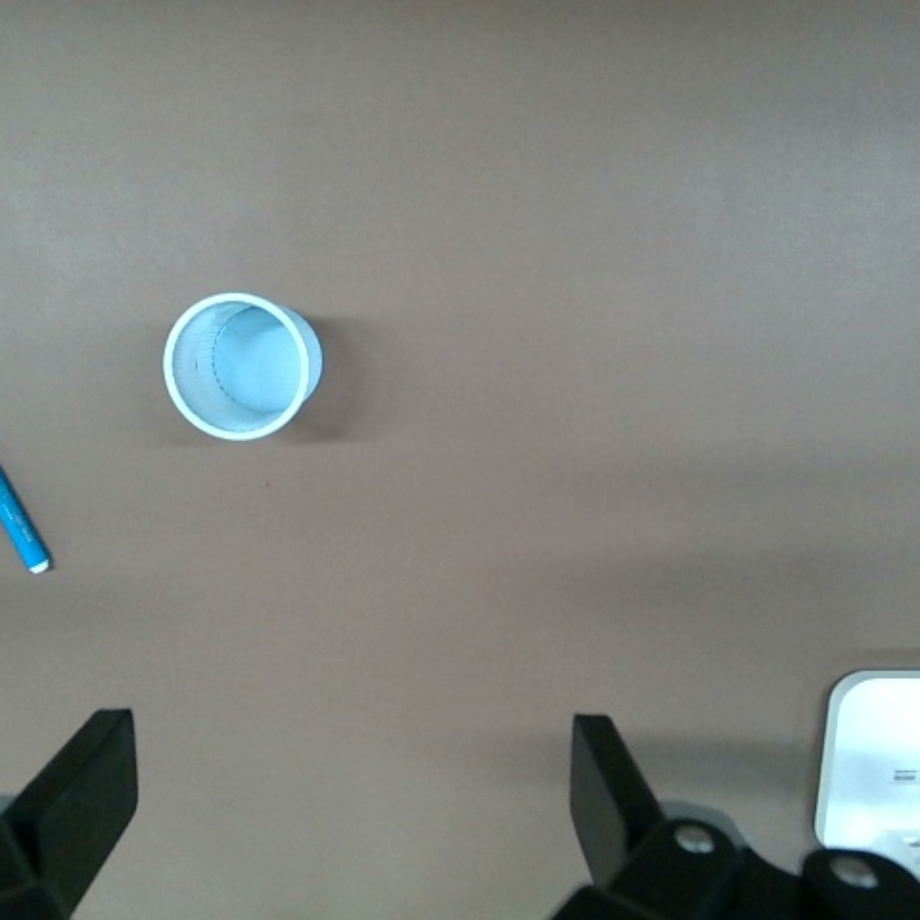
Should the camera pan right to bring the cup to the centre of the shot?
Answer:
no
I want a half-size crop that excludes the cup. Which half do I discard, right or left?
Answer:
left
